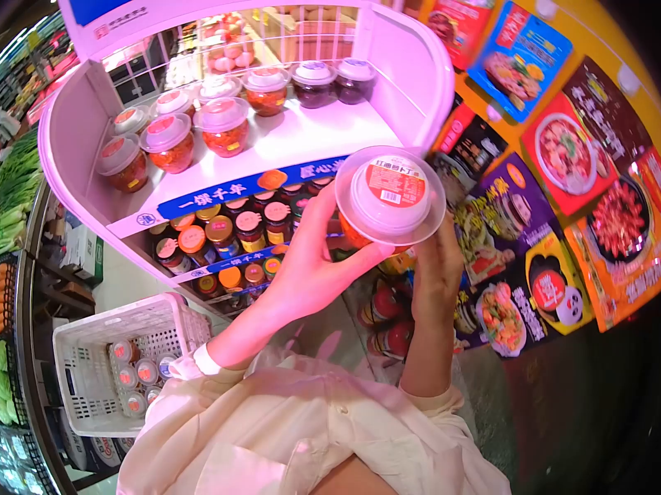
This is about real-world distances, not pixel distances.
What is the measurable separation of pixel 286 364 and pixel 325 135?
450 mm

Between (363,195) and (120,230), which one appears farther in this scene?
(120,230)

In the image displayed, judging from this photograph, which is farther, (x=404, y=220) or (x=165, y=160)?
(x=165, y=160)

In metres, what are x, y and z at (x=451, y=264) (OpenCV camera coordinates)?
(0.116, 0.015, 0.221)

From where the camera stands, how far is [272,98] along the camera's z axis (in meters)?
0.440

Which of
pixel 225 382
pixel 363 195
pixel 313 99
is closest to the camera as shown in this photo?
pixel 363 195

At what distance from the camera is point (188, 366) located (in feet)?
0.789

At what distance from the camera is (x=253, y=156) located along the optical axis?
440 mm

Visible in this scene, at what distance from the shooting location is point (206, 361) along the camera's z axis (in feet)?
0.808

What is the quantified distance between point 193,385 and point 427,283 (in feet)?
0.909

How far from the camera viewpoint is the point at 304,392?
26.1cm

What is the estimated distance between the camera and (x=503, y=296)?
0.448 meters

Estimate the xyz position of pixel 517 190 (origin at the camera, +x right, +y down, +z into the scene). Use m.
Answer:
(0.385, -0.120, 0.407)

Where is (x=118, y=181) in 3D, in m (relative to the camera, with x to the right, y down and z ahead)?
(-0.370, -0.125, 0.322)

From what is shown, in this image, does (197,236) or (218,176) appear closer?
(218,176)

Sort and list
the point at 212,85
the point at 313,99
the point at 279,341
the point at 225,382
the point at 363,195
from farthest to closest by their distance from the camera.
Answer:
the point at 279,341 → the point at 212,85 → the point at 313,99 → the point at 225,382 → the point at 363,195

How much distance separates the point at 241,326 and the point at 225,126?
0.326 metres

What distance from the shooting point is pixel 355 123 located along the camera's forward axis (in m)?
0.512

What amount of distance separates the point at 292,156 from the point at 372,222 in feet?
0.972

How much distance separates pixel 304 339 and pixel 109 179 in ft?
3.849

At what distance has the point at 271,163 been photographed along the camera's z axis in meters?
0.437

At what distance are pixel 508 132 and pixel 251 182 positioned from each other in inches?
20.18

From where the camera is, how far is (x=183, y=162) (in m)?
0.381
